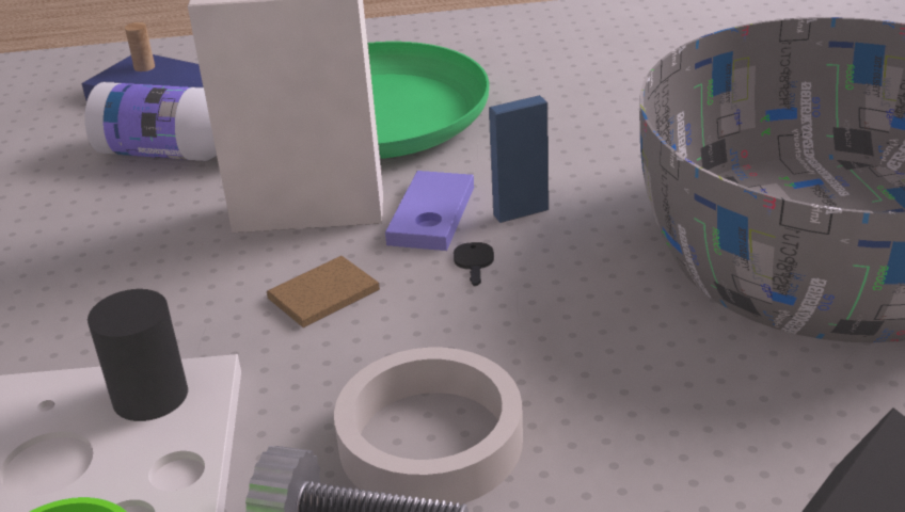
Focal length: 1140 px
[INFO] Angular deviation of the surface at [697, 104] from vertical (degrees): 10
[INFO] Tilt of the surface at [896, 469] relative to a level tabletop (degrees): 22
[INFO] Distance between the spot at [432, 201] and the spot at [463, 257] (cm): 6
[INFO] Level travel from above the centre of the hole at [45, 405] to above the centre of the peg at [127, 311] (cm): 6
